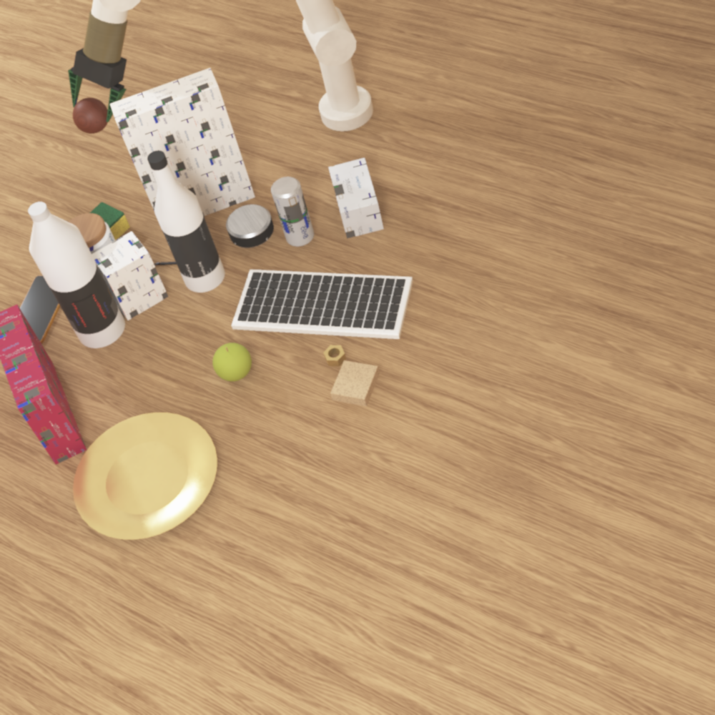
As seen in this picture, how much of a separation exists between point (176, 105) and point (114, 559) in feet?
2.59

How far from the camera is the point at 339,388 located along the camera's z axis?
2.00m

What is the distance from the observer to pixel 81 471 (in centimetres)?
199.6

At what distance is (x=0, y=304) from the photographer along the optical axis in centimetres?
228.0

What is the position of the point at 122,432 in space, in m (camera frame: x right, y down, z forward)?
(-0.392, 0.125, 2.033)

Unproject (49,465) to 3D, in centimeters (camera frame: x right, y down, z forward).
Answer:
(-51.3, 18.1, 203.2)

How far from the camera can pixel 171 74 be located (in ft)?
8.58

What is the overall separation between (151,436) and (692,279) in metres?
0.94

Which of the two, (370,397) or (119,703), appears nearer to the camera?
(119,703)

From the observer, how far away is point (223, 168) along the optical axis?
89.03 inches

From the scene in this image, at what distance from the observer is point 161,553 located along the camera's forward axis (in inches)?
74.47

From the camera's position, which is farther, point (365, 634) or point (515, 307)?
point (515, 307)

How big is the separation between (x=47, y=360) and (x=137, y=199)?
1.467 feet

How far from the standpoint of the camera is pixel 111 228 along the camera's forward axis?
7.565 feet

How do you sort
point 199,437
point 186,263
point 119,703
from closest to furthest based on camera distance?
point 119,703 → point 199,437 → point 186,263

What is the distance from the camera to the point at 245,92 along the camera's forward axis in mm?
2535

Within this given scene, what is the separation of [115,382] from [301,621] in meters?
0.59

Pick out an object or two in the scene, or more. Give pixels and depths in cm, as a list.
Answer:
- box [354, 383]: 200.1 cm
